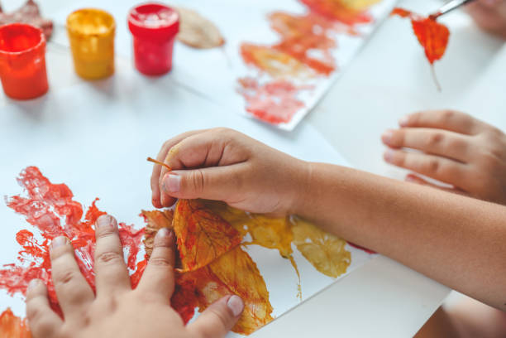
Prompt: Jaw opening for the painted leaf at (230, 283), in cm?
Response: Roughly 4.5 cm.

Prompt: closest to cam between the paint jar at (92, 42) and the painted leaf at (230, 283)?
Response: The painted leaf is the nearer one.

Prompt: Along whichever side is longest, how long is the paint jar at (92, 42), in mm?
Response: About 41 mm.

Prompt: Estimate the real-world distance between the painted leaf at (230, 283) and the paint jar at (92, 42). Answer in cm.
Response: Looks like 16.2 cm.

